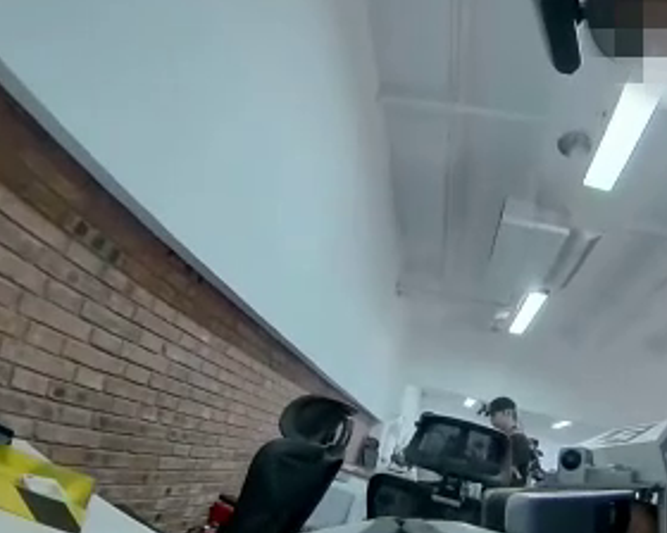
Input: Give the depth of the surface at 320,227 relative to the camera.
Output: 6.6 ft.
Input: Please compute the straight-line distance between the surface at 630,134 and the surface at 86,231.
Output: 8.0 ft.
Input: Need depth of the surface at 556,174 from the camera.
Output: 8.1 ft.
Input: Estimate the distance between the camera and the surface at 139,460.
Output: 3.7 ft.
